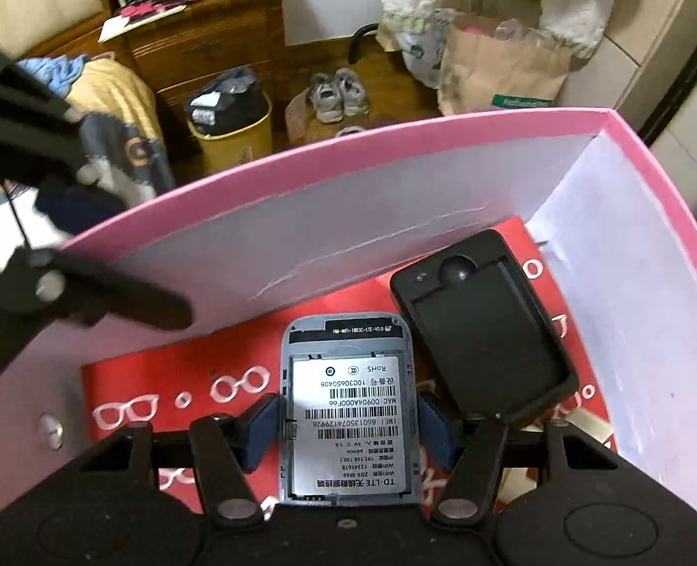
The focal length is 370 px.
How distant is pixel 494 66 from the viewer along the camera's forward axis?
2.431 feet

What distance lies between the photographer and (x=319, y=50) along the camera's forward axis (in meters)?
1.27

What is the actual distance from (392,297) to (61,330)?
148 millimetres

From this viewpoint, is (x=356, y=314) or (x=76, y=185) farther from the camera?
(x=356, y=314)

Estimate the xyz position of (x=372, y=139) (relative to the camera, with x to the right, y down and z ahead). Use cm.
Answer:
(0.7, -4.0, 10.0)

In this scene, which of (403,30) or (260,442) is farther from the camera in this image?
(403,30)

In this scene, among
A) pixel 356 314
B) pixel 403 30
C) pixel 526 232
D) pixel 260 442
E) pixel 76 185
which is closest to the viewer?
pixel 76 185

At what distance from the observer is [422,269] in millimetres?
174

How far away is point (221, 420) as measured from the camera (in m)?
0.09

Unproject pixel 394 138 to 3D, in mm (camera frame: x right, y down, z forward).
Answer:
(13, -42, 102)

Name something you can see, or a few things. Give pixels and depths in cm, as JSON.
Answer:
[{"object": "black tray-like case", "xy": [486, 330], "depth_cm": 16.4}]

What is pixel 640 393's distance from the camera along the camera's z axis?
14.4 cm

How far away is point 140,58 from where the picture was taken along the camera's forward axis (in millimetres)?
705

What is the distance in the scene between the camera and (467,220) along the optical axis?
16.8cm

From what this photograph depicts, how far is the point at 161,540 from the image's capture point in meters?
0.04

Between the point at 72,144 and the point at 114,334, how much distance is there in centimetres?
8.3

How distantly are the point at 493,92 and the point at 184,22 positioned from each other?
0.77 meters

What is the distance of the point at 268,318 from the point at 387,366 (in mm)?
67
